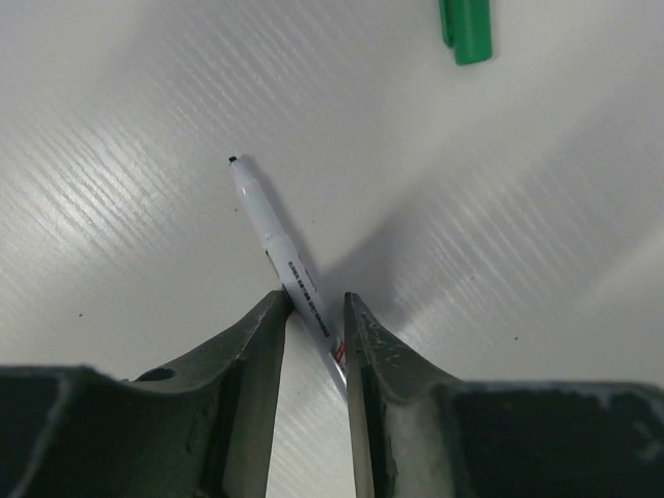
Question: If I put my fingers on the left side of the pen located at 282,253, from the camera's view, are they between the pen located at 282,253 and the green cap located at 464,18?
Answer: No.

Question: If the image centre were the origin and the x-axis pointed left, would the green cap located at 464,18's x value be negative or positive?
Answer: Negative.

